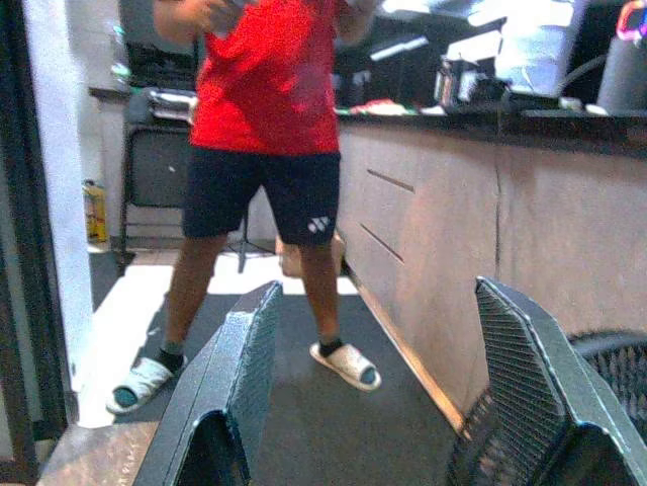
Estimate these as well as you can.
Query: Distance from camera: which is greater, the spot at pixel <379, 368> or the person @ <266, 123>?
A: the person @ <266, 123>
B: the spot at pixel <379, 368>
Result: B: the spot at pixel <379, 368>
Query: I wonder if the spot at pixel <25, 277> is further away from the camera than the spot at pixel <609, 277>.
A: No
B: Yes
Result: B: Yes
Query: Depth reading at the spot at pixel <32, 345>?
A: 35 inches
B: 19 inches
C: 6 inches
D: 10 inches
Result: A: 35 inches
Query: What's the distance to the spot at pixel <149, 379> from the camera position?
A: 25 inches
B: 43 inches
C: 14 inches
Result: B: 43 inches
Query: Camera-to-spot at pixel <190, 208> range?
A: 75 inches
B: 41 inches
C: 22 inches
D: 12 inches
Result: B: 41 inches
Query: From the camera, how far is the spot at pixel <39, 456>?
A: 36 inches
B: 66 inches
Result: A: 36 inches
